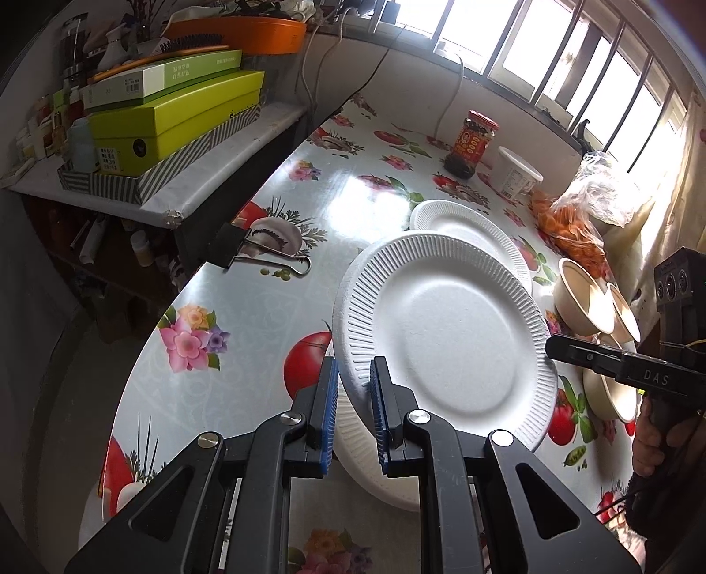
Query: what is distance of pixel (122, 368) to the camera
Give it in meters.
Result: 0.635 meters
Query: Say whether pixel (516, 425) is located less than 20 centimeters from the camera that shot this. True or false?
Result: True
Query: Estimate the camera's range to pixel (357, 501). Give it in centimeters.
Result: 13.6 centimeters
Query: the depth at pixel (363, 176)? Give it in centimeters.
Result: 35.4 centimeters
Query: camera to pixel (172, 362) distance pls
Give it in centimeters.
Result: 14.1 centimeters
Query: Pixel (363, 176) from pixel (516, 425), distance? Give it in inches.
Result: 13.6 inches
